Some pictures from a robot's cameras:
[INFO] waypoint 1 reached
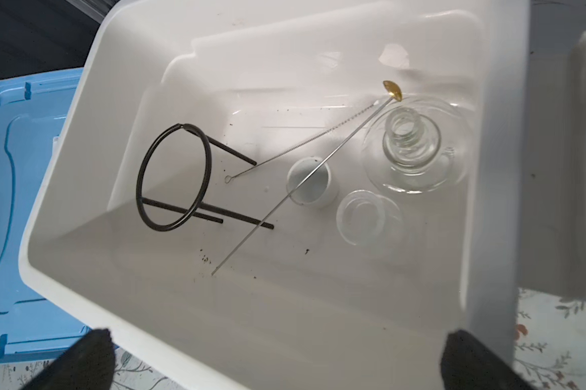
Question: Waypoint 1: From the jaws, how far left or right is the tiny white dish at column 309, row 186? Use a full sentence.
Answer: The sideways correction needed to align the end effector with the tiny white dish at column 309, row 186 is 0.031 m right.

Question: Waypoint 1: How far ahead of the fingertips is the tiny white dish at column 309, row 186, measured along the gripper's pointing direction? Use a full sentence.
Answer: The along-axis distance from the fingertips to the tiny white dish at column 309, row 186 works out to 0.201 m.

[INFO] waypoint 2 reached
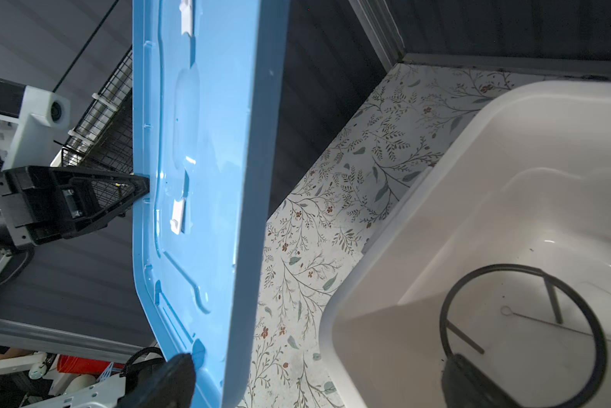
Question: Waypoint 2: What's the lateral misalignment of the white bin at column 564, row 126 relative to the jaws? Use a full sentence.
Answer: The left/right gap between the gripper fingers and the white bin at column 564, row 126 measures 0.169 m right.

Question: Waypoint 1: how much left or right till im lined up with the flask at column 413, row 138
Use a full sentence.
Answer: Taken left-right from the claw, the flask at column 413, row 138 is located 0.093 m right.

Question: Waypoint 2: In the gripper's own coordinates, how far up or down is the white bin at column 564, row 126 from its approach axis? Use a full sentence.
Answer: The end-effector-frame vertical offset from the gripper line to the white bin at column 564, row 126 comes out to 0.061 m up.

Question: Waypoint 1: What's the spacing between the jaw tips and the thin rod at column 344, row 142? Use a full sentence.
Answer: Distance from the claw tips to the thin rod at column 344, row 142 is estimated at 0.258 m.

